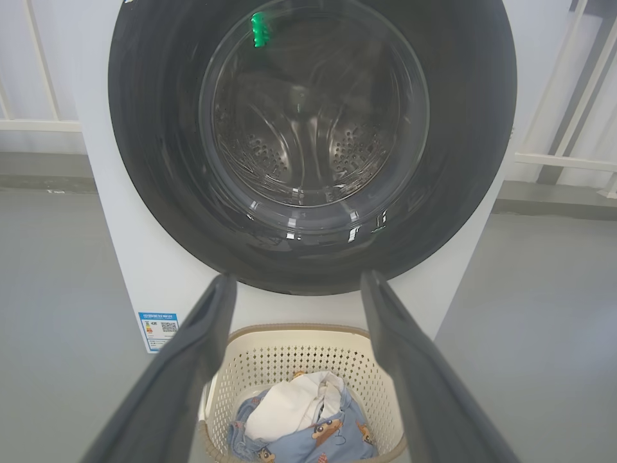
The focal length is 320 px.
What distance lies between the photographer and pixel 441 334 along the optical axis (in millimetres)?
750

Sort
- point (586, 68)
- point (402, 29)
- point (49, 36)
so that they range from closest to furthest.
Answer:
point (402, 29) < point (49, 36) < point (586, 68)

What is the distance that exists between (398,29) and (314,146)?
0.184 metres

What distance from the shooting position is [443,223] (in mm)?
455

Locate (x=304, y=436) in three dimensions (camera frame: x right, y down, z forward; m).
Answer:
(-0.005, 0.295, 0.466)

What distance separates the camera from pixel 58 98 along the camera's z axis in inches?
42.53

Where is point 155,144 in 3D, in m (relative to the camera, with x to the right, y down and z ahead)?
(-0.188, -0.107, 0.391)

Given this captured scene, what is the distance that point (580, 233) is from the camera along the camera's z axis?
123.8cm

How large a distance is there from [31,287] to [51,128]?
26.35 inches

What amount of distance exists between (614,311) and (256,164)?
104.0cm

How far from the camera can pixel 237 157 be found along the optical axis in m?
0.461

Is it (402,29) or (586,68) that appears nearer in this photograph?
(402,29)

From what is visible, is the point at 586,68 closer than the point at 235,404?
No

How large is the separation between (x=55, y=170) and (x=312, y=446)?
1313mm

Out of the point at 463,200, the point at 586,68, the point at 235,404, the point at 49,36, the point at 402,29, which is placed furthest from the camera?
the point at 586,68

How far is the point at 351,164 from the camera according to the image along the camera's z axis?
1.614 feet

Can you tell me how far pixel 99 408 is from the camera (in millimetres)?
540

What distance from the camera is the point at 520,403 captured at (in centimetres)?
60.9

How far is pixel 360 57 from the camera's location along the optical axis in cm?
39.4

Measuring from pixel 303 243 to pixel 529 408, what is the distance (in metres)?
0.543

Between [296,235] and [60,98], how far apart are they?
1138 mm

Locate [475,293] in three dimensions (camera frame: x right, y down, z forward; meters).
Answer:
(0.460, 0.171, 0.886)

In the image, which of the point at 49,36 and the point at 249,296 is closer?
the point at 249,296
